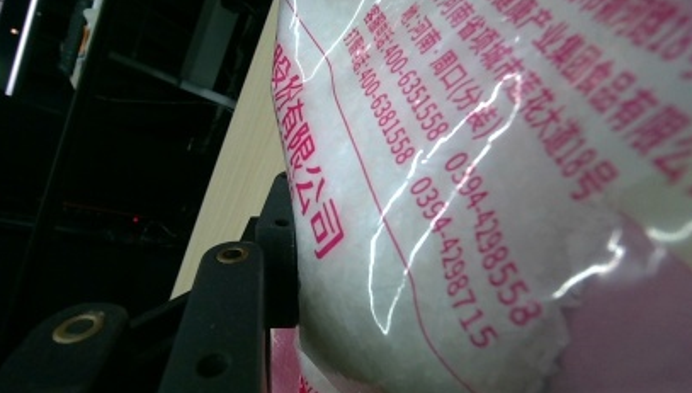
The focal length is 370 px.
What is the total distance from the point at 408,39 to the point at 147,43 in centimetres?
154.0

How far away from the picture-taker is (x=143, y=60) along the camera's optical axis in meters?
1.290

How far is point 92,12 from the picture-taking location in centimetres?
102.9

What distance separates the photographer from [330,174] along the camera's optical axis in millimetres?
82

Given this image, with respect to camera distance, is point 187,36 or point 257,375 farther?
point 187,36

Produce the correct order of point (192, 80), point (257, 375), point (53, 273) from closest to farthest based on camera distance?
1. point (257, 375)
2. point (53, 273)
3. point (192, 80)

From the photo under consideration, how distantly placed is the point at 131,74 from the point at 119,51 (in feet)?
0.270

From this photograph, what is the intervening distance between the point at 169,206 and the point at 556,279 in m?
1.588

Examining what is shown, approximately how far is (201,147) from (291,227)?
1.532 metres

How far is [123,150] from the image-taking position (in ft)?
4.313

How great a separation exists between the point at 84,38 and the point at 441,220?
4.499 feet

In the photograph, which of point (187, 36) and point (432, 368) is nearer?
point (432, 368)

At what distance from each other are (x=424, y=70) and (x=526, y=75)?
0.064 feet

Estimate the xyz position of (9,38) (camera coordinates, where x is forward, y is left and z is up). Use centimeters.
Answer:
(118.6, 110.5, 51.9)

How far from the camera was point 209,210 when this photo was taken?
46.6 cm

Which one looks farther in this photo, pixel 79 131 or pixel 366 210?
pixel 79 131

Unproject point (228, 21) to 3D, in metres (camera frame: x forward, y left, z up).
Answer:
(1.339, 0.431, 0.642)

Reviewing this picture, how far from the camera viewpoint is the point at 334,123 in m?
0.084

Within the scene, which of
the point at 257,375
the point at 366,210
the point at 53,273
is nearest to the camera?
the point at 257,375

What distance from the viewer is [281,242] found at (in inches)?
3.49

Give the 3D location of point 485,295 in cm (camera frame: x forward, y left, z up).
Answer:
(5.9, -2.2, -1.6)

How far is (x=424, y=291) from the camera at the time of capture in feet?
0.209

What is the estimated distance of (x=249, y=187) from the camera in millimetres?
403
